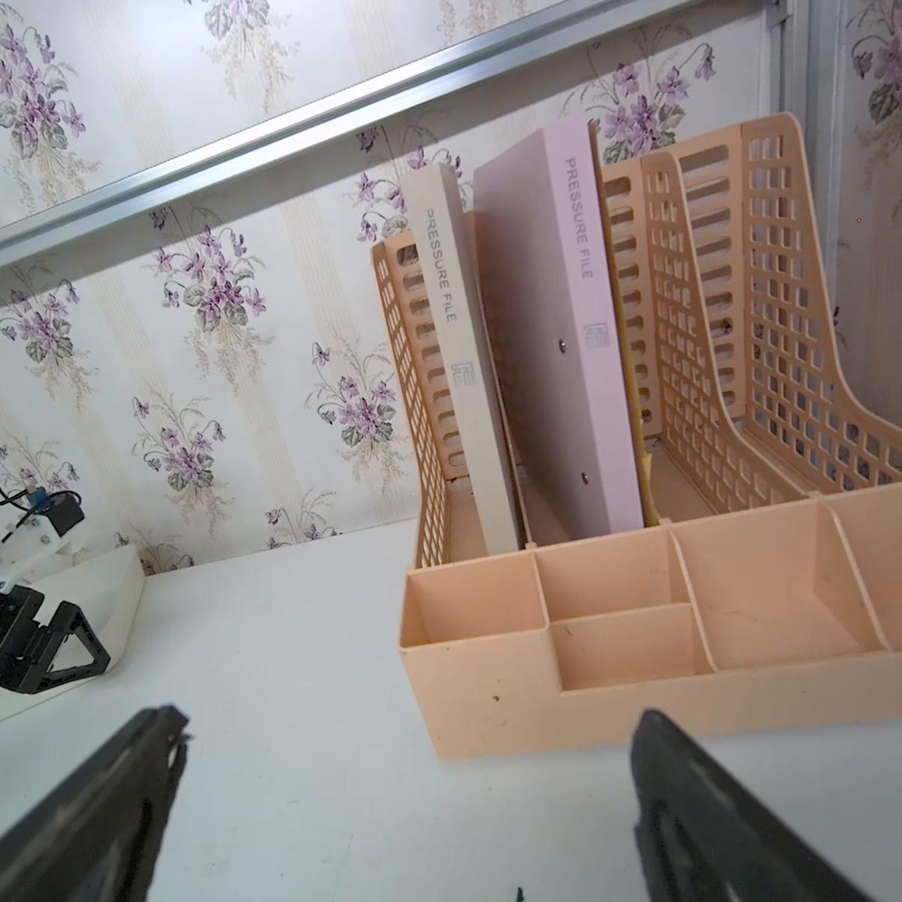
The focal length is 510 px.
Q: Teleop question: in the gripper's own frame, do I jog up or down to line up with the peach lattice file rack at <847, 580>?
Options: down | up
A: down
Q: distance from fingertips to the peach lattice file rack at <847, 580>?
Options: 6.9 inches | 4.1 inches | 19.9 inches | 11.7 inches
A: 11.7 inches
